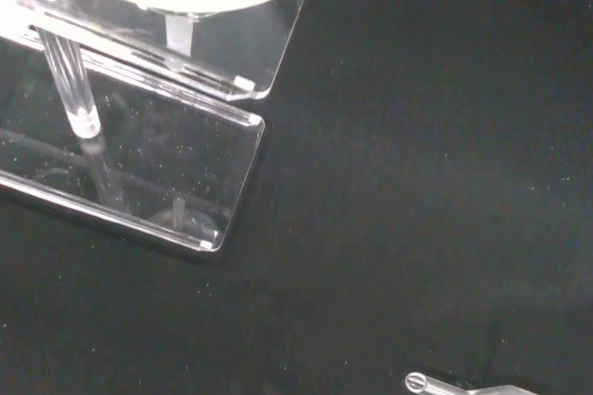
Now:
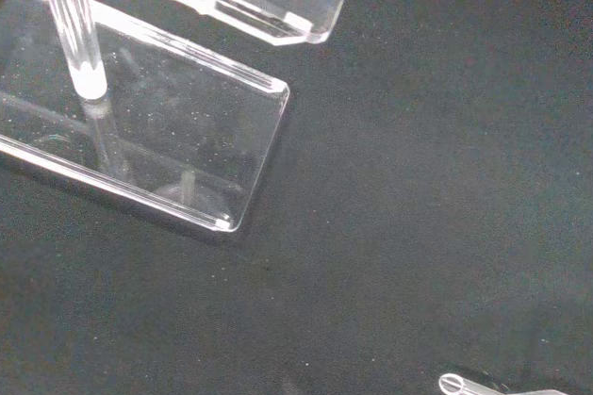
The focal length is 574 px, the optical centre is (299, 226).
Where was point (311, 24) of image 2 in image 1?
[254, 85]
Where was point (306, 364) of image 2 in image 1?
[285, 368]
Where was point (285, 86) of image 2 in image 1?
[260, 120]
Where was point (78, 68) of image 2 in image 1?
[74, 111]
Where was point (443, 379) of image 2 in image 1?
[409, 378]
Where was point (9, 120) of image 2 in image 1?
[14, 159]
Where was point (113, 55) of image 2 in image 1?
[106, 98]
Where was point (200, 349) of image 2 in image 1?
[188, 357]
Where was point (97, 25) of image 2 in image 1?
[89, 72]
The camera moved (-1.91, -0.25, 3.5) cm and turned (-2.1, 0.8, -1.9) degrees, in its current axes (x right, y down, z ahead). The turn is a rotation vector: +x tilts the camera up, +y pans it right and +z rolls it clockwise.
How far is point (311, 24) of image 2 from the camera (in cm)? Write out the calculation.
Match in image 1: (254, 85)
Lens distortion: small
Corrected for the turn = (254, 85) rotated by (2.1, -0.8, 1.9) degrees = (251, 61)
Parallax in x = 251 - 311 = -60 px
Pixels from centre = 251 - 299 = -48 px
Depth = (focal length × move right - pixels from centre × move ahead) / parallax = (574 × (-1.91) - (-48) × 3.5) / (-60) = (-1096.34 - (-168)) / (-60) = -928.34 / (-60) = 15.5 cm
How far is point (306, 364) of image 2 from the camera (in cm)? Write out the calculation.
Match in image 1: (285, 368)
Lens distortion: small
Corrected for the turn = (285, 368) rotated by (2.1, -0.8, 1.9) degrees = (273, 345)
Parallax in x = 273 - 306 = -33 px
Pixels from centre = 273 - 299 = -26 px
Depth = (focal length × move right - pixels from centre × move ahead) / parallax = (574 × (-1.91) - (-26) × 3.5) / (-33) = (-1096.34 - (-91)) / (-33) = -1005.34 / (-33) = 30.5 cm
